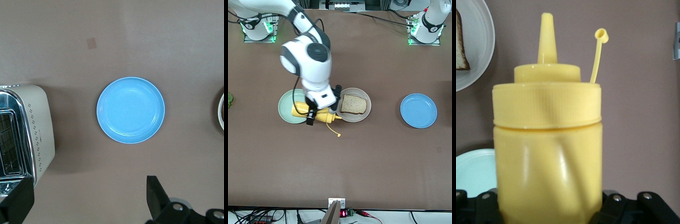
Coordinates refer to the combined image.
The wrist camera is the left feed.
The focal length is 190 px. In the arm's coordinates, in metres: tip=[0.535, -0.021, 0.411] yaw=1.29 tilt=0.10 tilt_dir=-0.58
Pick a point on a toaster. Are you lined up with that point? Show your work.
Toaster: pixel (38, 130)
Going straight down, the gripper lands at: (104, 103)
Offset right in the picture ≈ -0.156 m
Offset up in the picture ≈ -0.045 m
Picture right, in the arm's axes = (cos(yaw), sin(yaw)) = (cos(1.29), sin(1.29)) = (0.277, 0.961)
Picture up, in the arm's axes = (-sin(yaw), cos(yaw)) = (-0.961, 0.277)
Move = offset right * picture right + offset up * picture up = -0.156 * (0.277, 0.961) + (-0.045) * (-0.961, 0.277) = (0.000, -0.162) m
New position = tip + move = (0.535, -0.021) + (0.000, -0.162) = (0.535, -0.183) m
Distance to move = sqrt(0.000^2 + (-0.162)^2) = 0.162 m
Lined up (within 0.02 m)? 0.162 >= 0.02, so no
